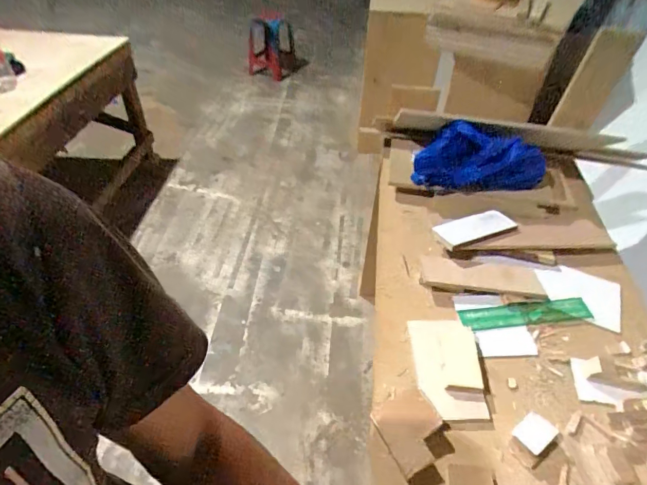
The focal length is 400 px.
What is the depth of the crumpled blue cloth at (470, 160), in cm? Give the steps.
Edge pixels: (413, 156), (546, 163)
True size ≈ 29.4 cm
Apparent size = sqrt((546 - 413)^2 + (163 - 156)^2) = 133 px
Depth = focal length * true size / apparent size = 400 * 29.4 / 133 = 88.4 cm
